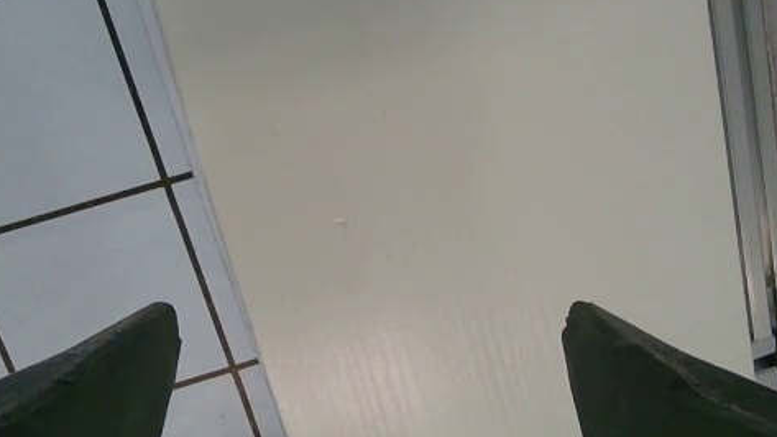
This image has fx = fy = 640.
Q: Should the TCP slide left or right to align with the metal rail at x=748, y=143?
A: right
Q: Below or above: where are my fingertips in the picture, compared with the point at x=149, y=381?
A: above
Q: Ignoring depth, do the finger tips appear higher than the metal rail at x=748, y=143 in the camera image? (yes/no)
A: no
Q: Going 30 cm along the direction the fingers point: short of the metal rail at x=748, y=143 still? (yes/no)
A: no
